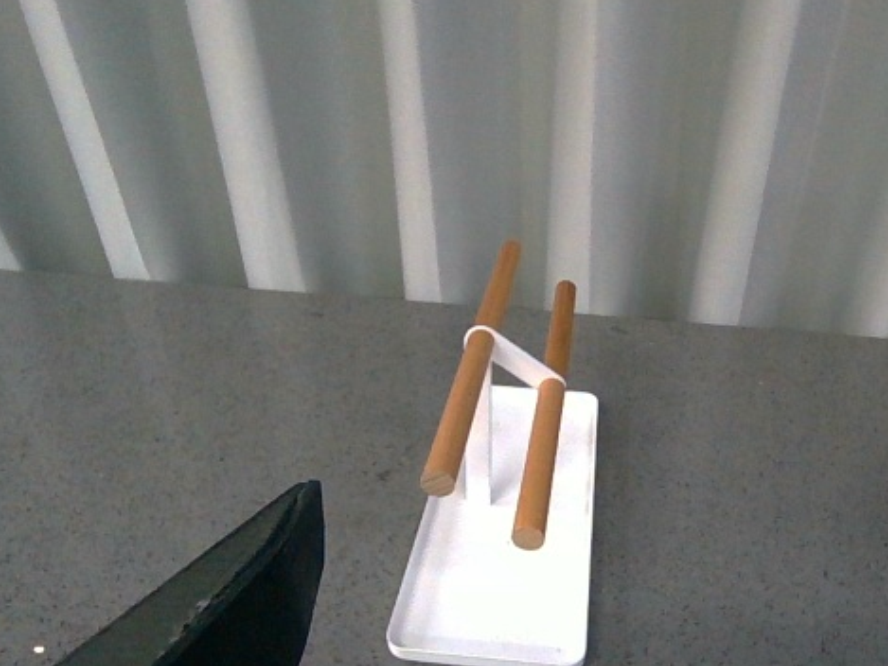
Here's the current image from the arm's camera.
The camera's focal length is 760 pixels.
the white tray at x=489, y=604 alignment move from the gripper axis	4.7 centimetres left; 26.3 centimetres down
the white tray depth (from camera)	42.3 centimetres
